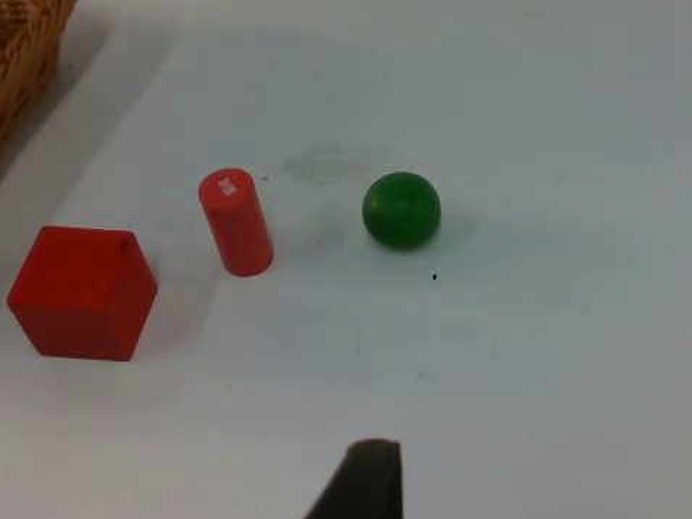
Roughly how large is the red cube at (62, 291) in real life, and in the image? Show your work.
Actual size ~ 7.2 cm
Edge pixels: (13, 288), (154, 298)
Apparent size = sqrt((154 - 13)**2 + (298 - 288)**2) = 141 px
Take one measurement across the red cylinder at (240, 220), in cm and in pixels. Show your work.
Actual size ~ 2.8 cm
Edge pixels: (211, 229), (263, 214)
Apparent size = sqrt((263 - 211)**2 + (229 - 214)**2) = 54 px
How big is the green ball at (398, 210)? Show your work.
Actual size ~ 4.3 cm
Edge pixels: (363, 210), (440, 210)
Apparent size = 440 - 363 = 77 px
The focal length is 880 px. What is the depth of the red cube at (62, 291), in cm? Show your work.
Distance from the camera = focal length * actual size / apparent size = 880 * 7.2 / 141 = 44.9 cm
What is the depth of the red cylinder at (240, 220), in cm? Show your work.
Distance from the camera = focal length * actual size / apparent size = 880 * 2.8 / 54 = 45.6 cm
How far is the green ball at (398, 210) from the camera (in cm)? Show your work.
Distance from the camera = focal length * actual size / apparent size = 880 * 4.3 / 77 = 49.1 cm
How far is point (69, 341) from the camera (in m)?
0.452
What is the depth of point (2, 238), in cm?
52.3
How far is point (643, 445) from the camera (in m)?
0.425
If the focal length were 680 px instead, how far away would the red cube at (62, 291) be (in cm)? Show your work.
Distance from the camera = focal length * actual size / apparent size = 680 * 7.2 / 141 = 34.7 cm
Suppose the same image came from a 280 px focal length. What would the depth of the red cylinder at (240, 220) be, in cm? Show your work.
Distance from the camera = focal length * actual size / apparent size = 280 * 2.8 / 54 = 14.5 cm
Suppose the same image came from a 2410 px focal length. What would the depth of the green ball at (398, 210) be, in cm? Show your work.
Distance from the camera = focal length * actual size / apparent size = 2410 * 4.3 / 77 = 134.6 cm
